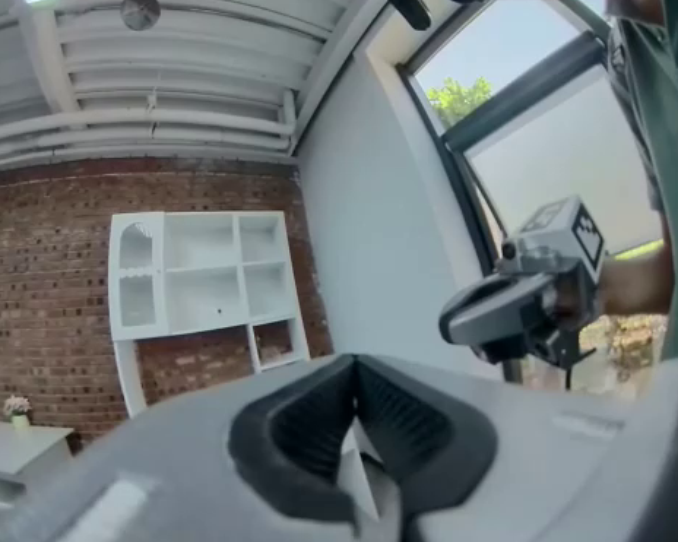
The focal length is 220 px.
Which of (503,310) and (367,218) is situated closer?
(503,310)

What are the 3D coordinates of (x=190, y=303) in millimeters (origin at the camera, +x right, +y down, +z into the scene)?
(-915, 214, 1228)

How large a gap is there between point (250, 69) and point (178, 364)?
2036 millimetres

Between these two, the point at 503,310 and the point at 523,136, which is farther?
the point at 523,136

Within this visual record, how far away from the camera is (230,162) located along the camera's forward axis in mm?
1592

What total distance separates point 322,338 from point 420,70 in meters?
2.035

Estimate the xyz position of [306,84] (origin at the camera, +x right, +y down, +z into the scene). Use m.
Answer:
(-0.257, -1.400, 1.317)

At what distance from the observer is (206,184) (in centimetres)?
147.2

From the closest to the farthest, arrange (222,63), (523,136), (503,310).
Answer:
(503,310) → (523,136) → (222,63)

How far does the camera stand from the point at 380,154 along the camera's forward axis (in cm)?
101.7

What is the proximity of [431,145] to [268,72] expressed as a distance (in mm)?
1300

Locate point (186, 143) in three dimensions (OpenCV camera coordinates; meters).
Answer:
(-1.120, -0.899, 1.264)

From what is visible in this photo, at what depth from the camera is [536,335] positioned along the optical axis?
141mm

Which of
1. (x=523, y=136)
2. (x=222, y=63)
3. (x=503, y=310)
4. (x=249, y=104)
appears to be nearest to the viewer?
(x=503, y=310)

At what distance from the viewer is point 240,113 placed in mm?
1466

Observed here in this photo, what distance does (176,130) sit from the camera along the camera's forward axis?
1121 mm

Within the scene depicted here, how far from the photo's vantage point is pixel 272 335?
58.72 inches

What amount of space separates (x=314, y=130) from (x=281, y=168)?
0.471 m

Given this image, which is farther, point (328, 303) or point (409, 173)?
point (328, 303)

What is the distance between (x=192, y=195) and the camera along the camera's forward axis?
140.4 centimetres

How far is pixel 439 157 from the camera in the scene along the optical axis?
0.974 metres

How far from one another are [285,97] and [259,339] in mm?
1861

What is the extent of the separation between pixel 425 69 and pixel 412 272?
1304 mm
